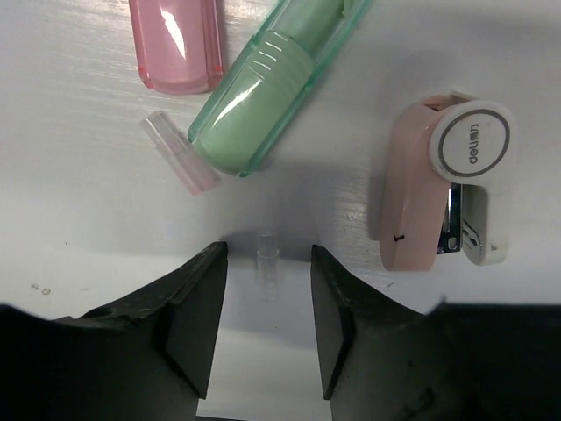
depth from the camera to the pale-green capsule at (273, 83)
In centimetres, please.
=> 11.0 centimetres from the camera.
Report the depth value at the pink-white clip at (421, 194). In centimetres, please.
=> Around 11.4 centimetres.
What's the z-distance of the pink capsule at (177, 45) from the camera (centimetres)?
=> Somewhere near 10.5 centimetres.
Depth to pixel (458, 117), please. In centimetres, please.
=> The depth is 10.1 centimetres.
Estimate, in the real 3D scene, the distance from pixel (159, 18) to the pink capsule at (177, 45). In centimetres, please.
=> The distance is about 0.9 centimetres.
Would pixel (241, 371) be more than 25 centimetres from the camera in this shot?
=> No.
